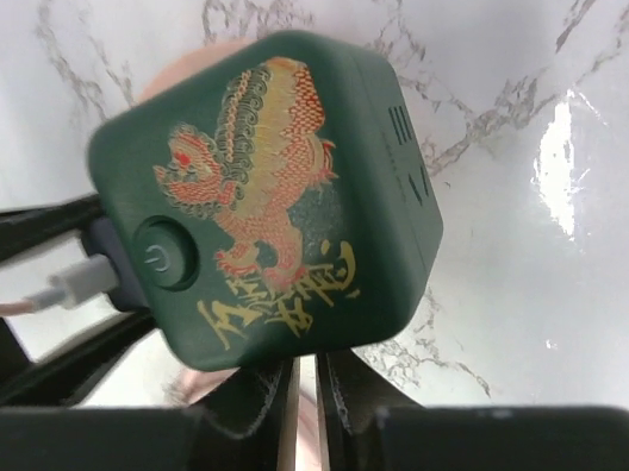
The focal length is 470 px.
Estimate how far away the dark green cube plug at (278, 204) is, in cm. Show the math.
True size: about 5.5 cm
Opposite edges: (215, 66), (345, 348)
Size in the image = sqrt((345 - 215)^2 + (348 - 66)^2) = 311 px
Depth = focal length * true size / size in the image = 470 * 5.5 / 311 = 8.3 cm
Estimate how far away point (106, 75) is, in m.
0.185
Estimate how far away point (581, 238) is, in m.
0.146
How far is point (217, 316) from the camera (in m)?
0.094
